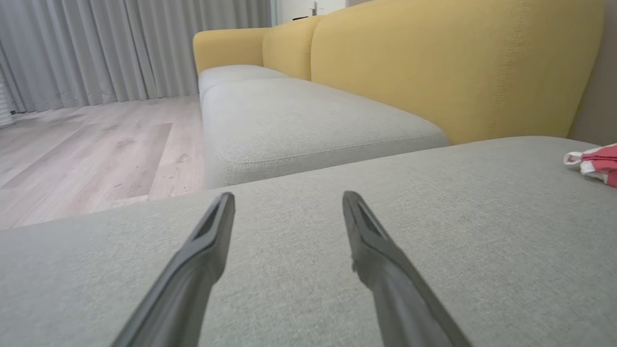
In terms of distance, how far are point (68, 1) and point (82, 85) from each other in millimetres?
840

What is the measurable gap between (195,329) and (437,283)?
17.1 cm

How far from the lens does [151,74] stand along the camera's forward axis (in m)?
3.074

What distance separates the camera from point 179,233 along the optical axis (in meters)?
0.244

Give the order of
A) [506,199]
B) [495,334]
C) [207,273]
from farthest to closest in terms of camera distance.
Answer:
1. [506,199]
2. [495,334]
3. [207,273]

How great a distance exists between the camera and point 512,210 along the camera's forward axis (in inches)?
10.48

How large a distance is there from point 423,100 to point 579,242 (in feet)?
2.105

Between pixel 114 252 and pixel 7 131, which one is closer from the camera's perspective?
pixel 114 252

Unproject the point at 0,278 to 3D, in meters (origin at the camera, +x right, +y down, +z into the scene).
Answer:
(-0.251, 0.086, 0.194)

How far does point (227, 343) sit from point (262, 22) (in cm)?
376.6

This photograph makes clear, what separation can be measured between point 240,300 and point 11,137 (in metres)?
2.851

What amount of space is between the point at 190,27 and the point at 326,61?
2.482 meters

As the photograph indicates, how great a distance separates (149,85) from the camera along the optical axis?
3104mm

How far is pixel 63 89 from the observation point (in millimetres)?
2798

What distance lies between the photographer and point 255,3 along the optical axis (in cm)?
322.5

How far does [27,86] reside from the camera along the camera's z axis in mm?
2654

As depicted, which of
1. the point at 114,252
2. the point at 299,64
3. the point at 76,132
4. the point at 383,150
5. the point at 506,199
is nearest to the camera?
the point at 114,252

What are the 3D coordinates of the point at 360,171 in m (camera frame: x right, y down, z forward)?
(0.067, -0.003, 0.366)

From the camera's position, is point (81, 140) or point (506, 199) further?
point (81, 140)

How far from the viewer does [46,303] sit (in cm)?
17.1

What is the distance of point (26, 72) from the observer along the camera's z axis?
2611 mm

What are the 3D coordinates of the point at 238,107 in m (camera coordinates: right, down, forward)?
(-0.213, -0.202, 0.828)

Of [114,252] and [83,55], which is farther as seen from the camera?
[83,55]
